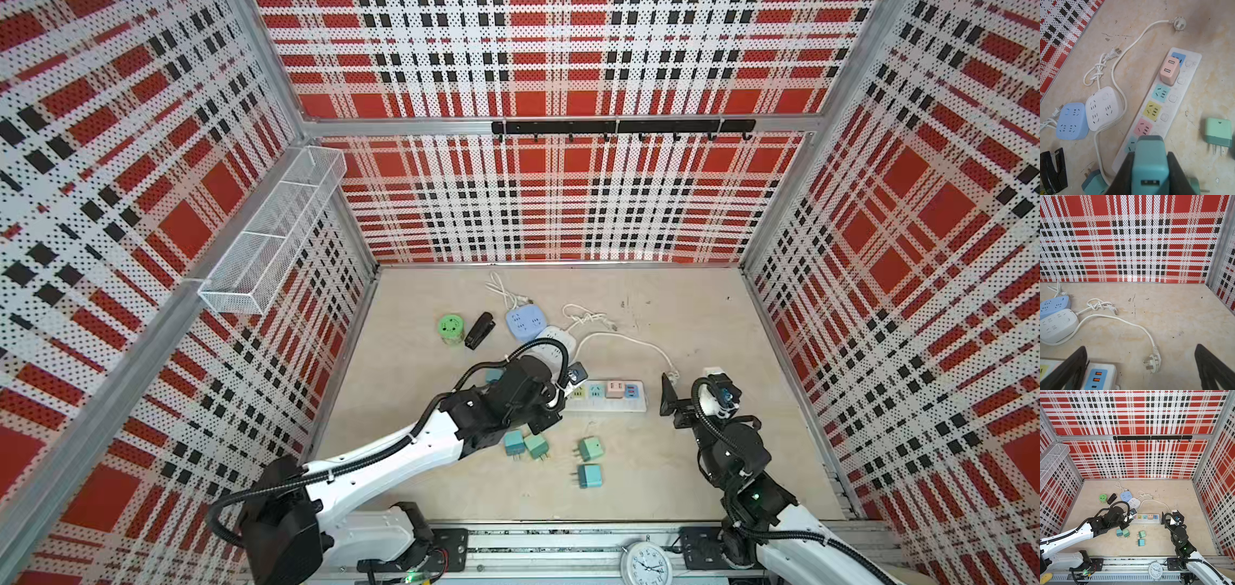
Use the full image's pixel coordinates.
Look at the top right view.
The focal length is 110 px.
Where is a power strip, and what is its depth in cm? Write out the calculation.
Location: (1162, 101)
Endpoints: (1142, 105), (1172, 120)
Apparent span = sqrt((1172 - 1142)**2 + (120 - 105)**2) = 34 px
Actual span ~ 7.6 cm
Distance = focal length * actual span / apparent span = 110 * 7.6 / 34 = 24.6 cm
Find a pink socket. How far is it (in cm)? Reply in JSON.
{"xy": [1142, 127], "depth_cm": 24.1}
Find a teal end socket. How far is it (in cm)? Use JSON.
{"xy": [1132, 145], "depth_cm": 23.6}
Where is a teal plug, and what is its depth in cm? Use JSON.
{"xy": [1149, 168], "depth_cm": 7.2}
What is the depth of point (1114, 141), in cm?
28.5
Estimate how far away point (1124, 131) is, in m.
0.284
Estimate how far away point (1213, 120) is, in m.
0.206
